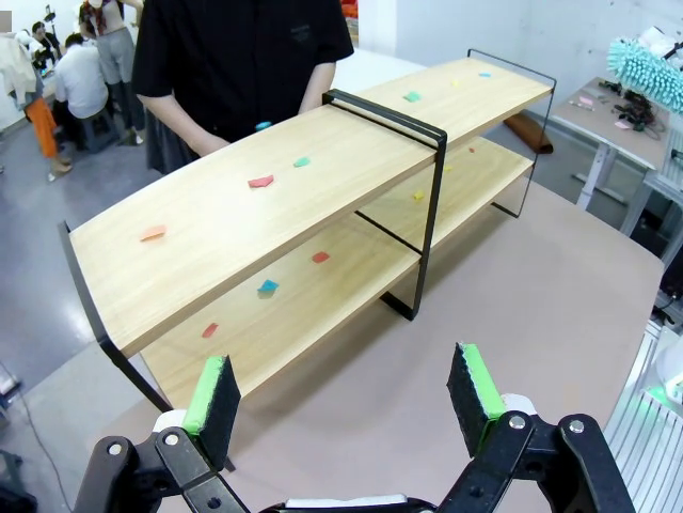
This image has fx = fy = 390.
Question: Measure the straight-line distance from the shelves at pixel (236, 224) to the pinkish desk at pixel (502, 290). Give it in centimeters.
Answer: 56.0

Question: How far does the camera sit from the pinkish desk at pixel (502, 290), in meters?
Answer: 0.719

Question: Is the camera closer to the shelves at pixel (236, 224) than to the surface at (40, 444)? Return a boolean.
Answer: True

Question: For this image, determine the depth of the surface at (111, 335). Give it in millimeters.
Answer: 271

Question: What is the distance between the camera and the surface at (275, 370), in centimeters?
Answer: 44.6

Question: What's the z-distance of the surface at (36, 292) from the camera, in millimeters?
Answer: 1790

